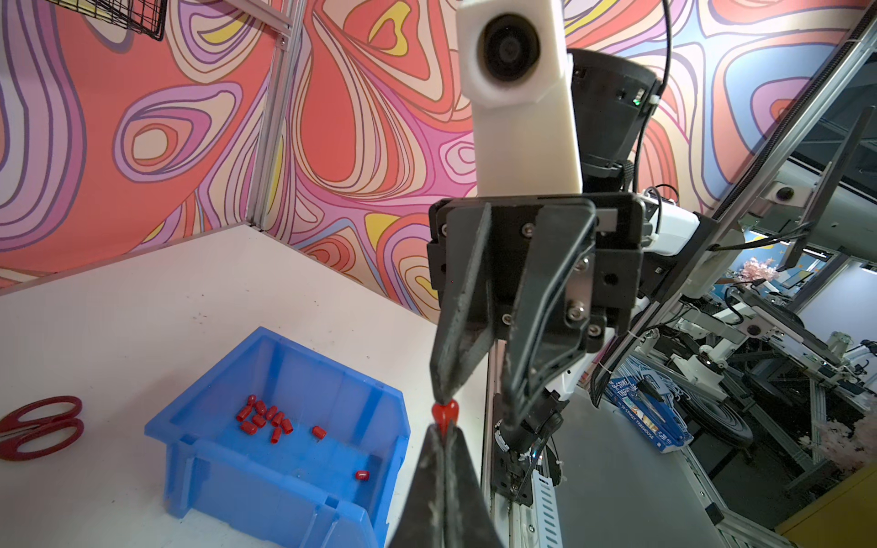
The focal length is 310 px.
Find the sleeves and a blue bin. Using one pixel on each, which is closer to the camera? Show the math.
Sleeves: pixel (259, 420), depth: about 40.2 cm
Blue bin: pixel (247, 484), depth: about 29.1 cm
Depths: 29.1 < 40.2
Closer: blue bin
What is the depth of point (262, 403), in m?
0.420
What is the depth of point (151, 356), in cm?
42.9
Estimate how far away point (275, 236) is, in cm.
89.1
